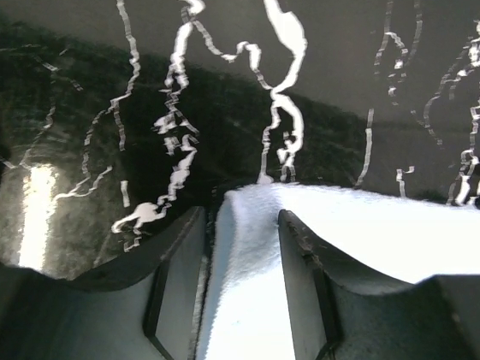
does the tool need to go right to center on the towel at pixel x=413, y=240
Yes
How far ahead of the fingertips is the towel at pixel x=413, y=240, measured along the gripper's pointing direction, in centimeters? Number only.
1.1
